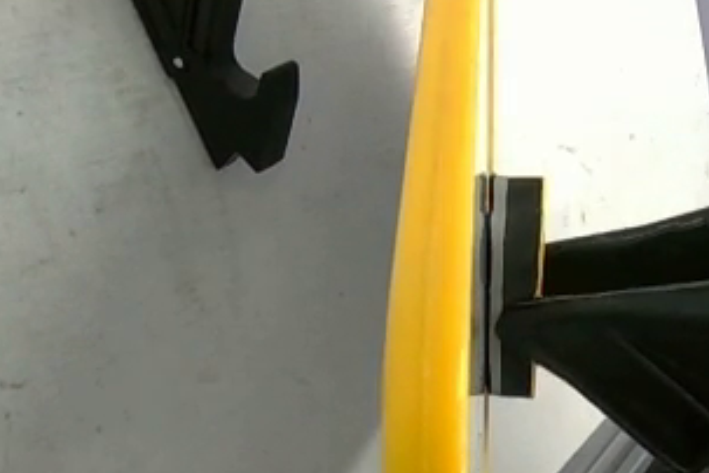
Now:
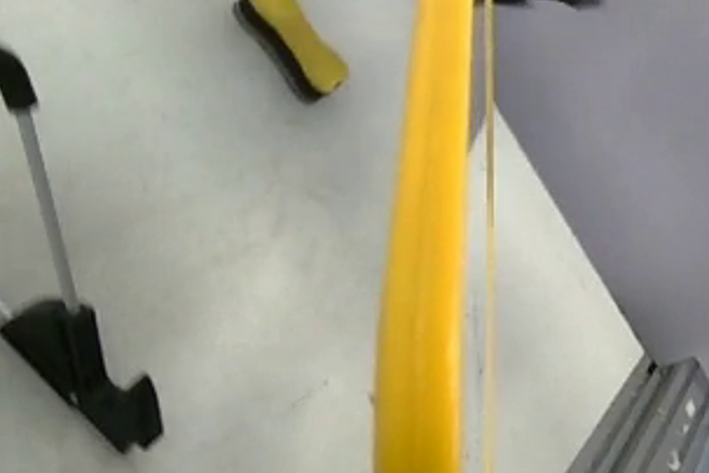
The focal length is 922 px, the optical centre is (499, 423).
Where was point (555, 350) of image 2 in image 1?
hidden
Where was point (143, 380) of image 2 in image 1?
[283, 72]
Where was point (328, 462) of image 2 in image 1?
hidden
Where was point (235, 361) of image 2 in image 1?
[369, 101]
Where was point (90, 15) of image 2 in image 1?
out of view
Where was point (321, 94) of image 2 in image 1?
out of view
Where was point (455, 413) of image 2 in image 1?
moved
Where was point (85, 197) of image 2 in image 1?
out of view
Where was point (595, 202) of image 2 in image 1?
out of view
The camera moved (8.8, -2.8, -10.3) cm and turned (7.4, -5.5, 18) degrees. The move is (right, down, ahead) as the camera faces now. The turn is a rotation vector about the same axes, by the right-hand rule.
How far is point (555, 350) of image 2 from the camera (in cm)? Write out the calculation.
In image 1: hidden, so can't triangulate
Depth by eye ≈ 68.3 cm
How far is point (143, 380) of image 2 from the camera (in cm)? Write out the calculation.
In image 1: (283, 72)
Lens distortion: small
Corrected for the turn = (283, 72) rotated by (-7.4, 5.5, -18) degrees = (305, 272)
Parallax in x = 305 - 143 = 162 px
Pixels from centre = 305 - 499 = -194 px
Depth = (focal length × move right - pixels from centre × move ahead) / parallax = (922 × 8.8 - (-194) × (-10.3)) / 162 = (8113.6 - 1998.2) / 162 = 6115.4 / 162 = 37.7 cm
